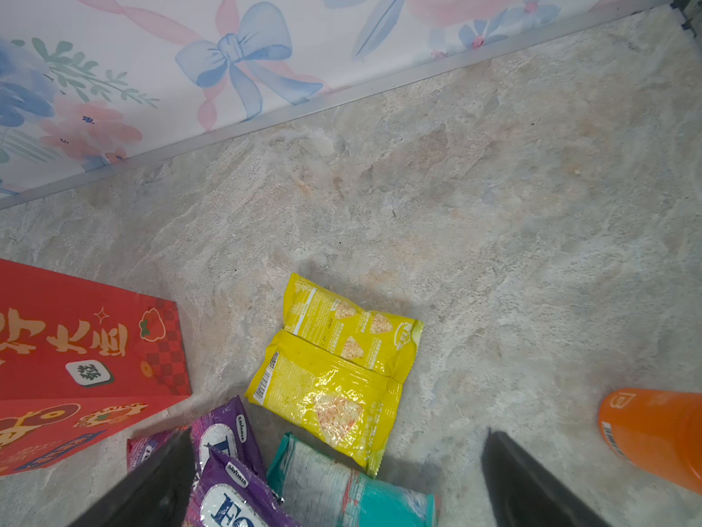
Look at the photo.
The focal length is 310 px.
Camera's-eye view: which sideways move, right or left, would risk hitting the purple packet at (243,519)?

Left.

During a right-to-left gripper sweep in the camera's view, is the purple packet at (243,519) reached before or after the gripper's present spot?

After.

